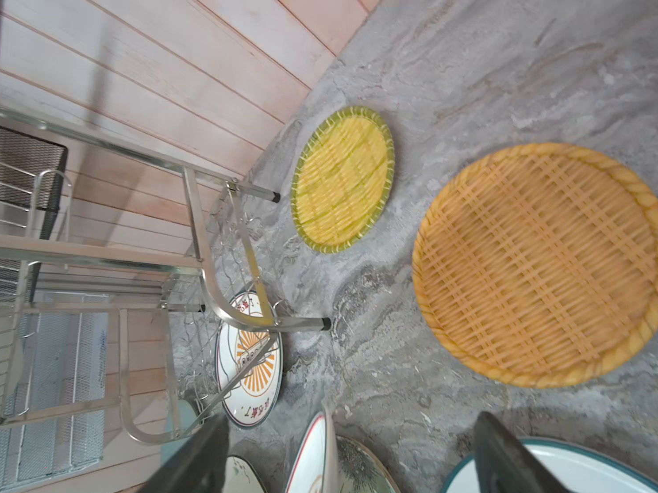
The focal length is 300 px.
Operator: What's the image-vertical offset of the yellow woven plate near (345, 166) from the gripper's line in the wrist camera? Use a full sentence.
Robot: For the arm to point straight at the yellow woven plate near (345, 166), its up/down shift in the gripper's own frame is 15mm up.
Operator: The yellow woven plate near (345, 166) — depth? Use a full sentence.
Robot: Measured from the camera, the yellow woven plate near (345, 166) is 405mm away.
